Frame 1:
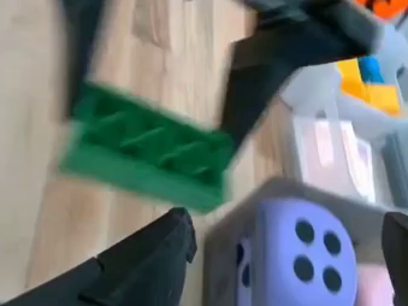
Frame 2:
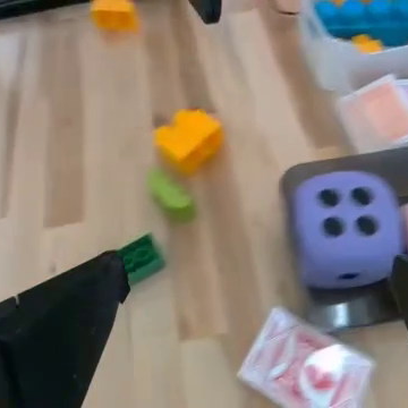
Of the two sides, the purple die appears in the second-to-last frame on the right.
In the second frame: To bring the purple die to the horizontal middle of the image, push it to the left.
